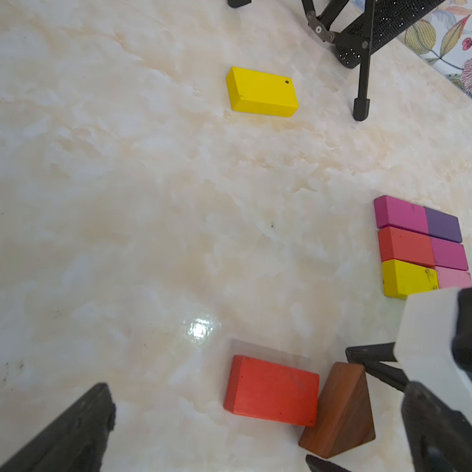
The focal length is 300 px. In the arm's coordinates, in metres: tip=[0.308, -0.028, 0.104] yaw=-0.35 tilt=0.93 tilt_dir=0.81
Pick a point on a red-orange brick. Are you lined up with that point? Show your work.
Red-orange brick: pixel (271, 390)
Where the gripper would land if lowered vertically: (183, 378)
Offset right in the picture ≈ 0.051 m
Offset up in the picture ≈ -0.008 m
Picture right, in the arm's axes = (cos(yaw), sin(yaw)) = (cos(-0.35), sin(-0.35)) = (0.939, -0.343)
Picture up, in the arm's axes = (-sin(yaw), cos(yaw)) = (0.343, 0.939)
Move = offset right · picture right + offset up · picture up = 0.051 · (0.939, -0.343) + (-0.008) · (0.343, 0.939) = (0.045, -0.025) m
New position = tip + move = (0.308, -0.028) + (0.045, -0.025) = (0.353, -0.053) m
Length of the move = √(0.045² + (-0.025)²) = 0.051 m
Lined up (within 0.02 m)? 0.051 ≥ 0.02, so no
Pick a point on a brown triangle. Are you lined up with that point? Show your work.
Brown triangle: pixel (344, 429)
Where the gripper would land if lowered vertically: (183, 378)
Offset right in the picture ≈ 0.094 m
Offset up in the picture ≈ -0.029 m
Picture right, in the arm's axes = (cos(yaw), sin(yaw)) = (cos(-0.35), sin(-0.35)) = (0.939, -0.343)
Picture up, in the arm's axes = (-sin(yaw), cos(yaw)) = (0.343, 0.939)
Move = offset right · picture right + offset up · picture up = 0.094 · (0.939, -0.343) + (-0.029) · (0.343, 0.939) = (0.078, -0.059) m
New position = tip + move = (0.308, -0.028) + (0.078, -0.059) = (0.386, -0.087) m
Length of the move = √(0.078² + (-0.059)²) = 0.098 m
Lined up (within 0.02 m)? 0.098 ≥ 0.02, so no
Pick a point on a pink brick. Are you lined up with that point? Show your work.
Pink brick: pixel (397, 214)
Where the gripper would land if lowered vertically: (183, 378)
Offset right in the picture ≈ 0.193 m
Offset up in the picture ≈ 0.129 m
Picture right, in the arm's axes = (cos(yaw), sin(yaw)) = (cos(-0.35), sin(-0.35)) = (0.939, -0.343)
Picture up, in the arm's axes = (-sin(yaw), cos(yaw)) = (0.343, 0.939)
Move = offset right · picture right + offset up · picture up = 0.193 · (0.939, -0.343) + 0.129 · (0.343, 0.939) = (0.225, 0.055) m
New position = tip + move = (0.308, -0.028) + (0.225, 0.055) = (0.533, 0.027) m
Length of the move = √(0.225² + 0.055²) = 0.232 m
Lined up (within 0.02 m)? 0.232 ≥ 0.02, so no
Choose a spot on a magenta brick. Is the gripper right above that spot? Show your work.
Magenta brick: pixel (447, 251)
Where the gripper would land if lowered vertically: (183, 378)
Offset right in the picture ≈ 0.265 m
Offset up in the picture ≈ 0.104 m
Picture right, in the arm's axes = (cos(yaw), sin(yaw)) = (cos(-0.35), sin(-0.35)) = (0.939, -0.343)
Picture up, in the arm's axes = (-sin(yaw), cos(yaw)) = (0.343, 0.939)
Move = offset right · picture right + offset up · picture up = 0.265 · (0.939, -0.343) + 0.104 · (0.343, 0.939) = (0.285, 0.007) m
New position = tip + move = (0.308, -0.028) + (0.285, 0.007) = (0.593, -0.021) m
Length of the move = √(0.285² + 0.007²) = 0.285 m
Lined up (within 0.02 m)? 0.285 ≥ 0.02, so no
